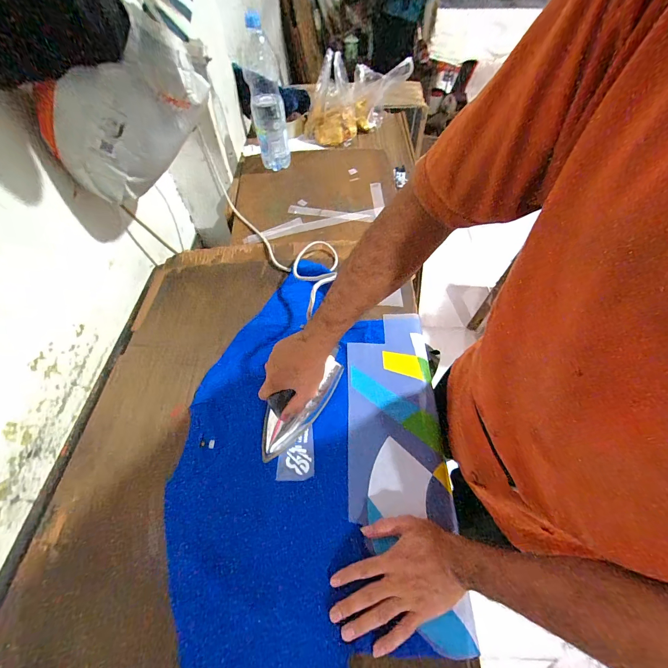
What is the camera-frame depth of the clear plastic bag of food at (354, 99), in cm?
106.8
